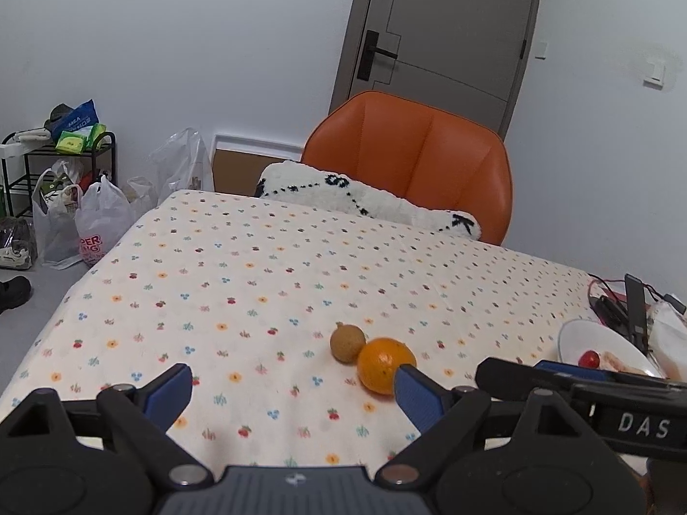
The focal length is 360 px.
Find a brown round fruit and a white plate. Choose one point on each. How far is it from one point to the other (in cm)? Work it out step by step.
Brown round fruit: pixel (348, 338), depth ≈ 24.6 cm
White plate: pixel (580, 336), depth ≈ 28.4 cm
Offset in the image plane ≈ 25.6 cm
Depth offset = 28.4 - 24.6 = 3.8 cm
Total distance = √(offset in the image plane² + depth offset²) = √(25.6² + 3.8²) = 25.9 cm
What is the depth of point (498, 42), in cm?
122.6
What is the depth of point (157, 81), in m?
1.395
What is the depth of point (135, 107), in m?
1.455
